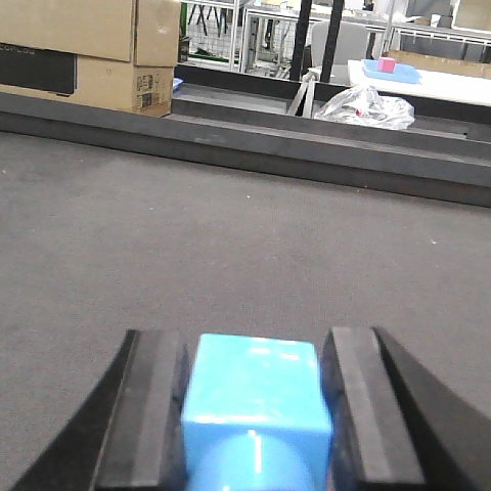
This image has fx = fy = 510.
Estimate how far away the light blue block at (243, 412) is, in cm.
9.4
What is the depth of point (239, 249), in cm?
69.8
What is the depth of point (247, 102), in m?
1.65
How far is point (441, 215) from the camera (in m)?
0.86
